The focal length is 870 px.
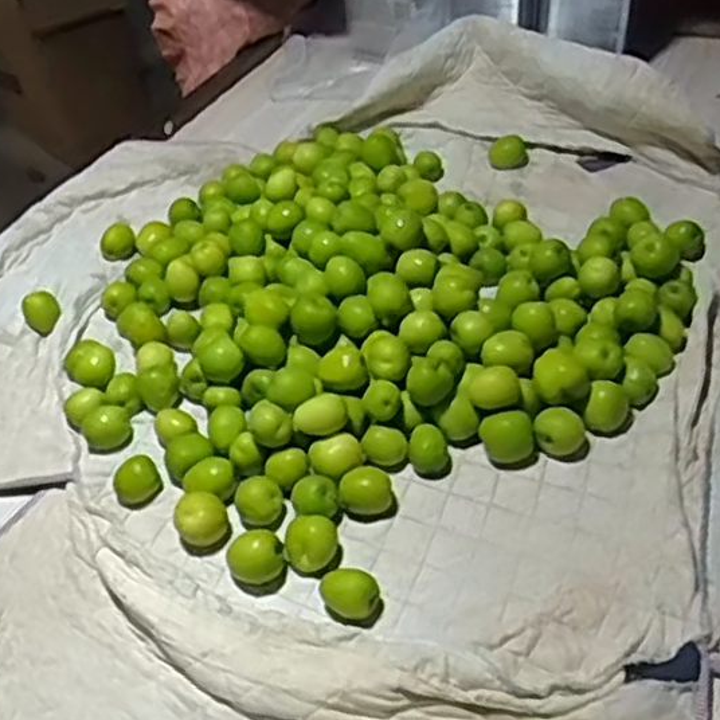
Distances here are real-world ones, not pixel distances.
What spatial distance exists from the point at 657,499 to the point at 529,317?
9.97 inches

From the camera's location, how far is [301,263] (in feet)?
3.68

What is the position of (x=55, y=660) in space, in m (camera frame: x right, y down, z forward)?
(-0.284, 0.280, 0.827)

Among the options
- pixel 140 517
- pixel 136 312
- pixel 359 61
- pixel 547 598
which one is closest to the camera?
pixel 547 598

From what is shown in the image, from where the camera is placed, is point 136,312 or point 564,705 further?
point 136,312

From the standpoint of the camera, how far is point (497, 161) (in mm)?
1424

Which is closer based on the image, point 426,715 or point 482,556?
point 426,715

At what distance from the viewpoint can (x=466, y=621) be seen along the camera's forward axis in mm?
824

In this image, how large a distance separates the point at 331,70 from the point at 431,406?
987 mm

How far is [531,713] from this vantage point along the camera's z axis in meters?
0.74

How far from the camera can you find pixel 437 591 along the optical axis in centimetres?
85.1

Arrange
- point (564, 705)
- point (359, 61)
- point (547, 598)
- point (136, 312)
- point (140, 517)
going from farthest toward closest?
point (359, 61) → point (136, 312) → point (140, 517) → point (547, 598) → point (564, 705)

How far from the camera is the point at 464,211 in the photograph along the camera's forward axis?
4.071ft

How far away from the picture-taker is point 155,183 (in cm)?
143.7

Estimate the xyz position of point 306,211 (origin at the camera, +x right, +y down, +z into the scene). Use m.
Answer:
(-0.073, -0.206, 1.201)

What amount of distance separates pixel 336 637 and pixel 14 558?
0.36m

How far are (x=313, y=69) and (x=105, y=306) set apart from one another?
0.76 meters

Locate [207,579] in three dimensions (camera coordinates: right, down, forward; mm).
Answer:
(-149, 215, 862)

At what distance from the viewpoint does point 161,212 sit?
55.57 inches

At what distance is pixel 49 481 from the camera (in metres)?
0.98

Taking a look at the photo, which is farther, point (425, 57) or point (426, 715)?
point (425, 57)

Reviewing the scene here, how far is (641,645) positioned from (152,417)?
1.910ft

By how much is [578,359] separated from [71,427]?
0.59 m
